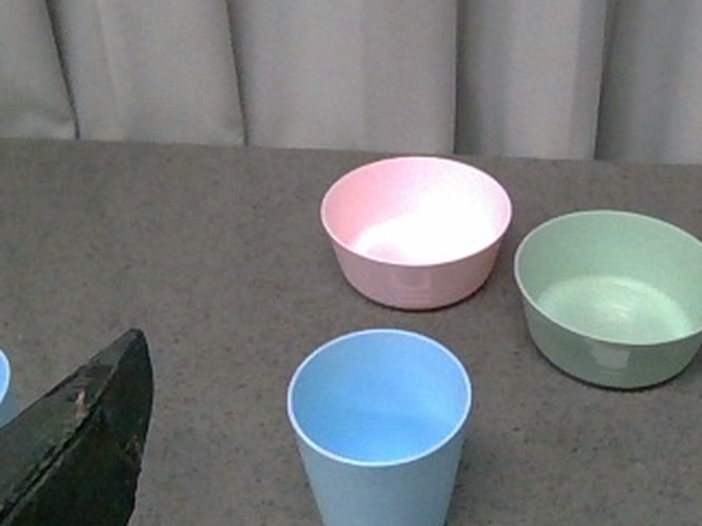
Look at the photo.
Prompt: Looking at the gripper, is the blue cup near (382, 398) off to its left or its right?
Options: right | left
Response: left

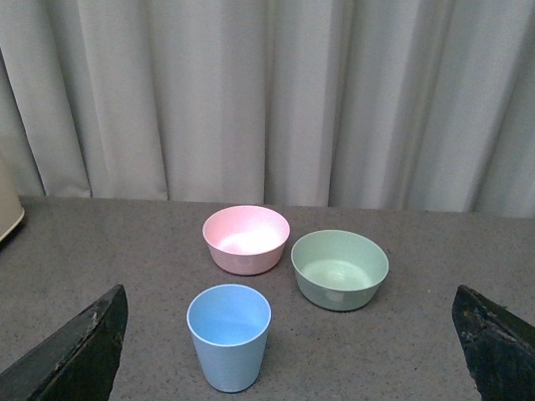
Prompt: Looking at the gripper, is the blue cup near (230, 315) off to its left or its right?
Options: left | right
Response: left

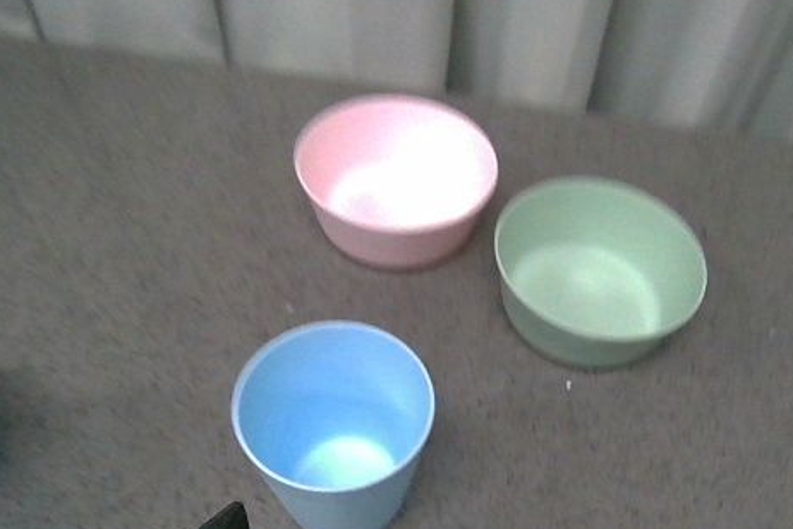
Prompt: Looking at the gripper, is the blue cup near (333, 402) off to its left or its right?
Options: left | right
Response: left

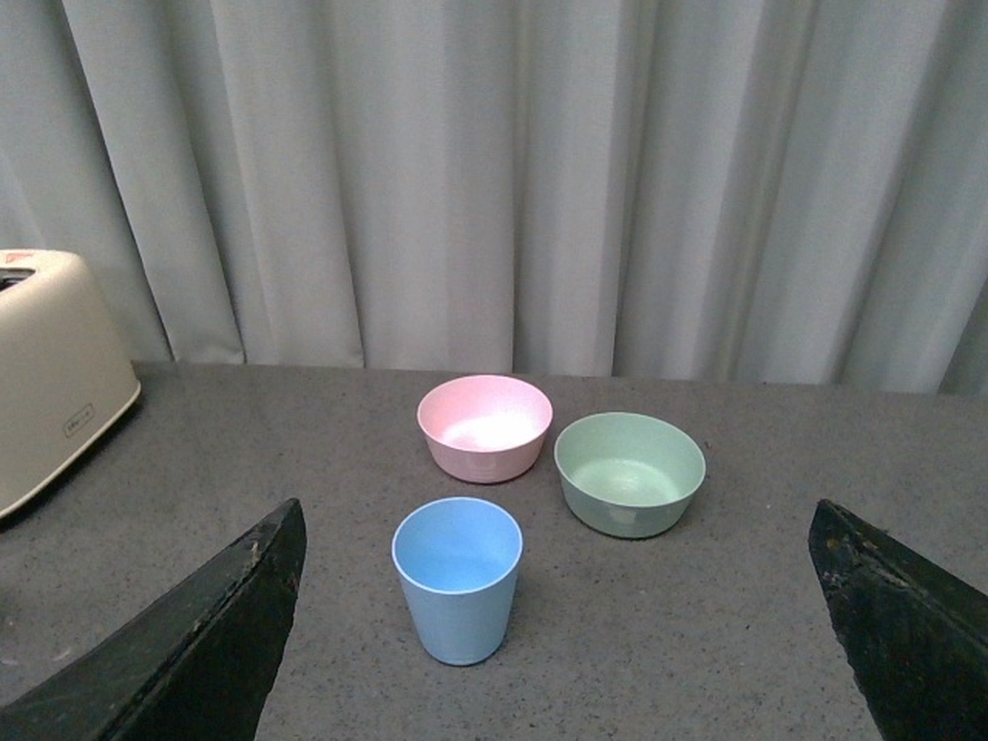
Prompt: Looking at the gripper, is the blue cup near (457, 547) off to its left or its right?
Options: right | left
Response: left

